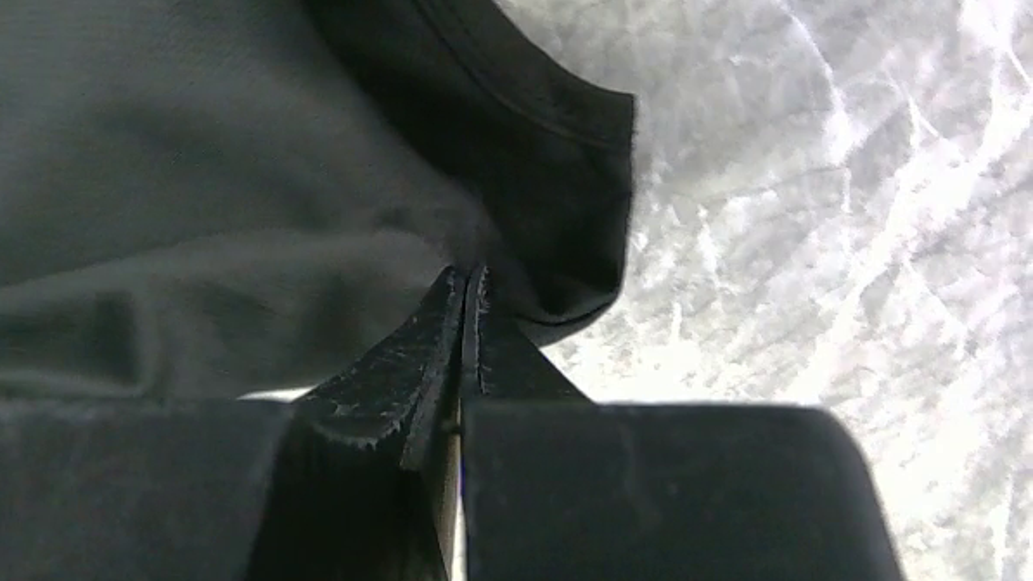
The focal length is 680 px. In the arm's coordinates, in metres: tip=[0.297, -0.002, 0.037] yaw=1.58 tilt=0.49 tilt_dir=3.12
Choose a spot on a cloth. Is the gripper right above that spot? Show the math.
Cloth: at (134, 49)
Where the gripper would land: (471, 241)
Offset right in the picture ≈ -0.073 m
Offset up in the picture ≈ 0.048 m
Picture right, in the arm's axes = (cos(yaw), sin(yaw)) = (cos(1.58), sin(1.58)) = (-0.009, 1.000)
Picture up, in the arm's axes = (-sin(yaw), cos(yaw)) = (-1.000, -0.009)
Move = offset right * picture right + offset up * picture up = -0.073 * (-0.009, 1.000) + 0.048 * (-1.000, -0.009) = (-0.047, -0.073) m
Target = tip + move = (0.297, -0.002) + (-0.047, -0.073) = (0.250, -0.075) m
Length of the move = sqrt((-0.047)^2 + (-0.073)^2) = 0.087 m
Lined up (within 0.02 m)? 0.087 >= 0.02, so no
